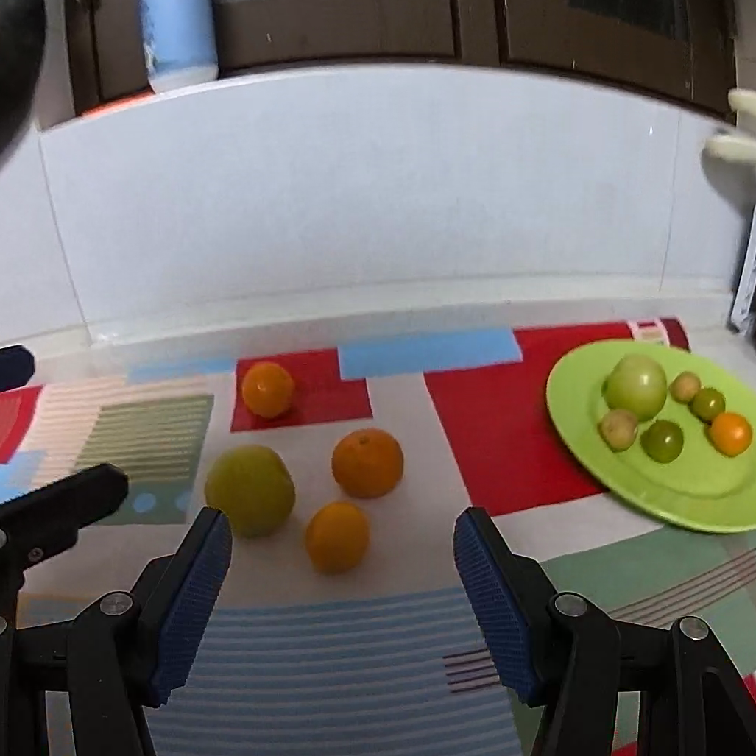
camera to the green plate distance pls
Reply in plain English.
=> Roughly 22.0 cm.
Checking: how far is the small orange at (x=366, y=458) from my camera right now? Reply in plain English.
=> Roughly 25.1 cm from the viewpoint.
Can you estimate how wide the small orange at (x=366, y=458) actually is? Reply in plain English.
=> 4.1 cm wide.
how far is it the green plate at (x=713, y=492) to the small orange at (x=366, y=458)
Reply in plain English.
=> The distance is about 23.5 cm.
